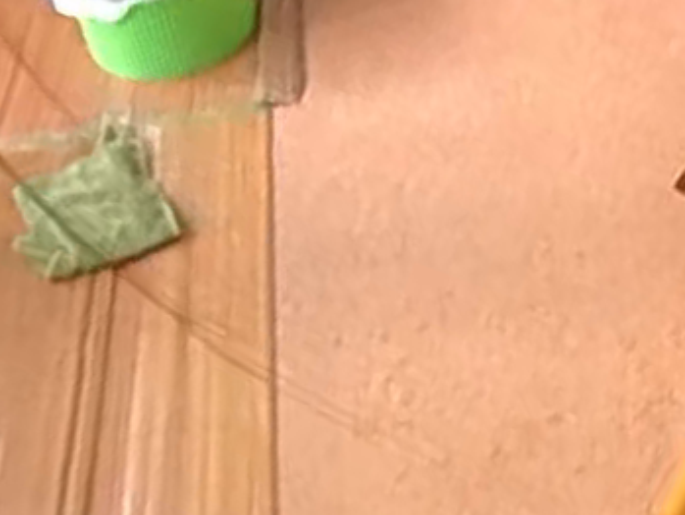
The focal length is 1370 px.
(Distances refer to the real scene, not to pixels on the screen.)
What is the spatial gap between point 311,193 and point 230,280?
0.529ft

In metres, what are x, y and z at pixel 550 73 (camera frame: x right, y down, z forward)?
(0.267, -0.235, 1.725)

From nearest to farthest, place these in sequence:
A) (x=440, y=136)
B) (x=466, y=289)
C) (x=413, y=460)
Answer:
(x=413, y=460) → (x=466, y=289) → (x=440, y=136)

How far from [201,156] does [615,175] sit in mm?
498

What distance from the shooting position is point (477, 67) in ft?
5.760

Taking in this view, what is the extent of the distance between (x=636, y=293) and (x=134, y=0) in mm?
699

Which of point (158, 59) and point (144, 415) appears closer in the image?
point (144, 415)

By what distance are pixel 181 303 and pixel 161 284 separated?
0.136ft

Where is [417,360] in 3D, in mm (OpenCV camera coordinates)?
(77, 104, 1406)

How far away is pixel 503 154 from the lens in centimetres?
163.0

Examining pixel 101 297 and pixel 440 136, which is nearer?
pixel 101 297

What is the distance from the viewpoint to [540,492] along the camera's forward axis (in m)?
1.262

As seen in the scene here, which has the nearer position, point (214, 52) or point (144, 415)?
point (144, 415)

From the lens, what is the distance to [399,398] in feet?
4.508

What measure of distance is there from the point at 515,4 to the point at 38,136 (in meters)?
0.653

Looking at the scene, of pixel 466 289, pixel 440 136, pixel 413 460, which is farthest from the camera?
pixel 440 136

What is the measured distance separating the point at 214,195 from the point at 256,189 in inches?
1.90

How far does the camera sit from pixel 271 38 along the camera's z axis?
5.951 ft

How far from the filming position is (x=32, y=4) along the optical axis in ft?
6.290

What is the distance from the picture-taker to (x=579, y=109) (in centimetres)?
166.0

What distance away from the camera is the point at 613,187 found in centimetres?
155.6

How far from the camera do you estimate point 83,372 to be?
56.86 inches

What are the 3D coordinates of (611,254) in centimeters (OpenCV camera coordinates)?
(29.6, -0.3, 149.1)
